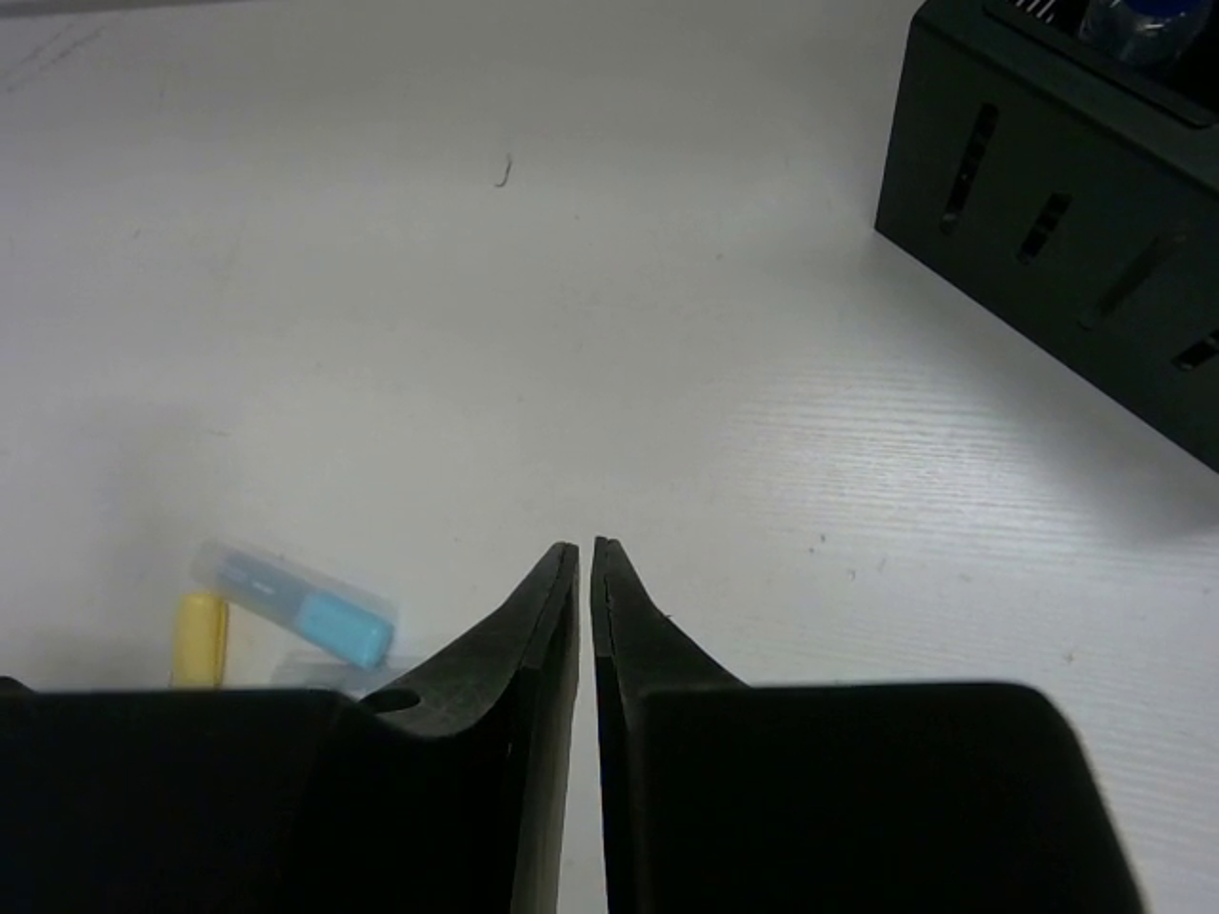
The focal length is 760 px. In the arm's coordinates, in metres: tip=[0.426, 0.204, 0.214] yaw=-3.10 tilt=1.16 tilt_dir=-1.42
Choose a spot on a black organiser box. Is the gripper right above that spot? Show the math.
Black organiser box: pixel (1067, 212)
Going straight down, the gripper lands at: (708, 619)
Error right in the picture: about 0.129 m
Error up in the picture: about 0.115 m
Picture right, in the arm's axes = (cos(yaw), sin(yaw)) = (cos(-3.10), sin(-3.10)) = (-0.999, -0.042)
Picture up, in the arm's axes = (-sin(yaw), cos(yaw)) = (0.042, -0.999)
Move = error right * picture right + error up * picture up = 0.129 * (-0.999, -0.042) + 0.115 * (0.042, -0.999) = (-0.124, -0.120) m
Target = tip + move = (0.426, 0.204) + (-0.124, -0.120) = (0.302, 0.084) m
Length of the move = sqrt((-0.124)^2 + (-0.120)^2) = 0.173 m
Lined up (within 0.02 m)? 0.173 >= 0.02, so no
